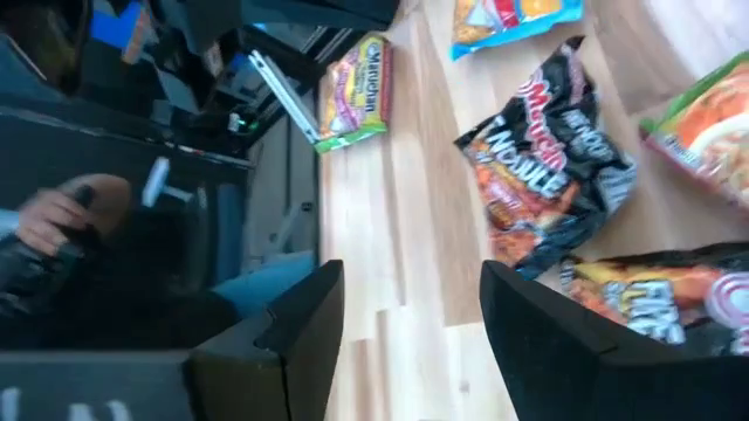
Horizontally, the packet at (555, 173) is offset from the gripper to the right.
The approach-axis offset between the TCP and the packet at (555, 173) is 13.6 cm.
